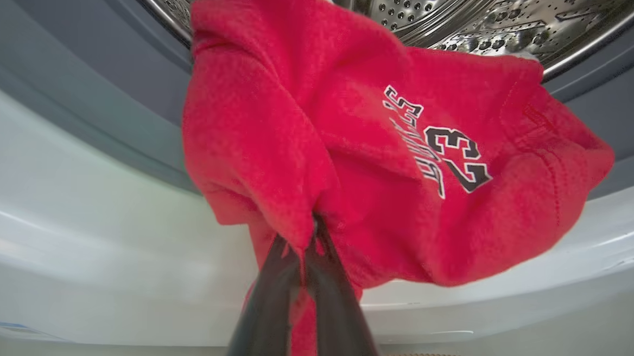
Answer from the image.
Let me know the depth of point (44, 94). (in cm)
About 6.7 cm
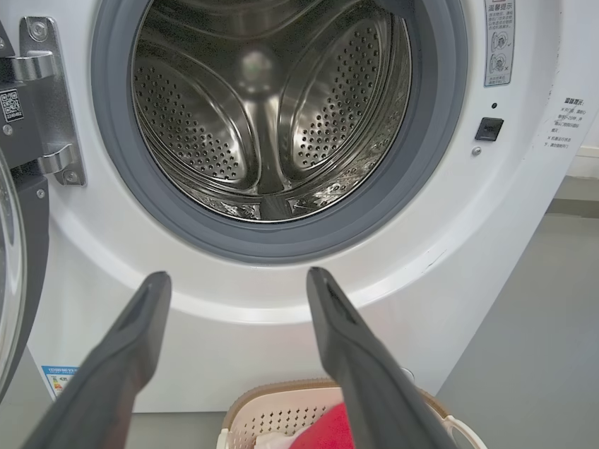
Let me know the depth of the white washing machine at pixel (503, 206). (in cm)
About 37.8 cm
